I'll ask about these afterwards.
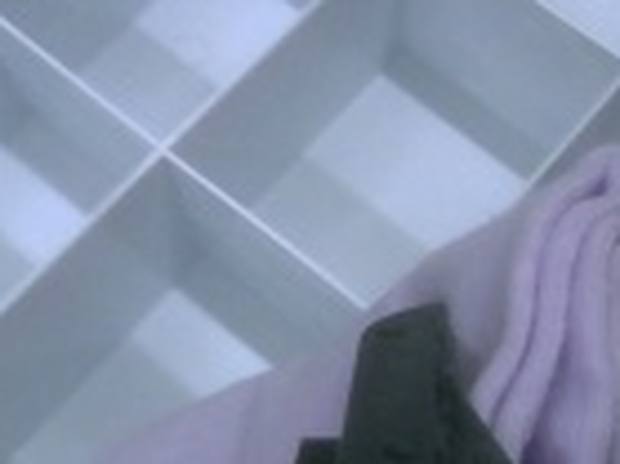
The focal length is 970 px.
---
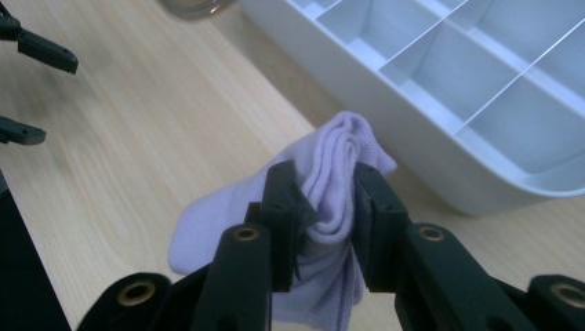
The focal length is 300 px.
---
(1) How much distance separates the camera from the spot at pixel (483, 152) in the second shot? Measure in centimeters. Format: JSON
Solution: {"result_cm": 22.8}
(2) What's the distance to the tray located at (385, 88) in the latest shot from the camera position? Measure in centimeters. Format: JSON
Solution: {"result_cm": 17.0}
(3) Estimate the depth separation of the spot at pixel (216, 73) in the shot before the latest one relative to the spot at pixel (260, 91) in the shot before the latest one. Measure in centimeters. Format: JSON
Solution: {"result_cm": 4.9}
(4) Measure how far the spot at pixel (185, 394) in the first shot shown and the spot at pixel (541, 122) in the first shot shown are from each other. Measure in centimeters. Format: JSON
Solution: {"result_cm": 11.3}
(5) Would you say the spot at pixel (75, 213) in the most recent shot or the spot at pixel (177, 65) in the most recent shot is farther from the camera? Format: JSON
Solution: {"result": "spot at pixel (177, 65) in the most recent shot"}
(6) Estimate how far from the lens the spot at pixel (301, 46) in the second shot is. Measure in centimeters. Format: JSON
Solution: {"result_cm": 22.8}
